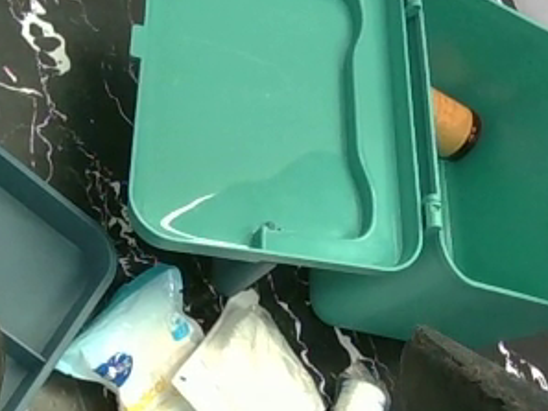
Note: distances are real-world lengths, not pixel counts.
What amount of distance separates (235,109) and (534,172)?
25.4 centimetres

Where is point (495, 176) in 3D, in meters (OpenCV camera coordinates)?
(0.168, -0.022, 0.575)

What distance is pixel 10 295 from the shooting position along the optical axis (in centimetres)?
36.7

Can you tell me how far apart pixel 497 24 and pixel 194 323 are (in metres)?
0.307

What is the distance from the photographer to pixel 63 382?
1.211 ft

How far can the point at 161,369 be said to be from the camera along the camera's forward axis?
1.230 feet

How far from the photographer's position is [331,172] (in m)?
0.412

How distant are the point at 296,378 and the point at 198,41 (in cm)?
20.5

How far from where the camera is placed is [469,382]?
0.113 metres

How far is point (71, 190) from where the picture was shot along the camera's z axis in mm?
413

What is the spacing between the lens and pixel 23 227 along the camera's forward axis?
1.262 ft

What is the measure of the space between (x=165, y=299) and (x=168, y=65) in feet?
0.417

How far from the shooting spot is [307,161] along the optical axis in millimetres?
409

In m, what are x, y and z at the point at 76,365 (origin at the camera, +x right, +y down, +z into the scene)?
(-0.099, 0.080, 0.351)

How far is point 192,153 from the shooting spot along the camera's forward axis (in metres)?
0.378

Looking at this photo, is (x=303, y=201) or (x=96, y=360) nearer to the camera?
(x=96, y=360)

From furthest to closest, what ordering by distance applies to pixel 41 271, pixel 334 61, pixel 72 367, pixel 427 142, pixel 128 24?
pixel 128 24, pixel 334 61, pixel 427 142, pixel 41 271, pixel 72 367

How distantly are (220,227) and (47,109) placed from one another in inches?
5.45

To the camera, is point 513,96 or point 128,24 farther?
point 513,96

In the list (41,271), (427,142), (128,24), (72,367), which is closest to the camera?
(72,367)

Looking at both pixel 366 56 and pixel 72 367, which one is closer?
pixel 72 367

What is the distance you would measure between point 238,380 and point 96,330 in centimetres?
8.2

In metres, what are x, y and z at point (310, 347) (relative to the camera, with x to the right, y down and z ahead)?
(0.023, 0.093, 0.473)
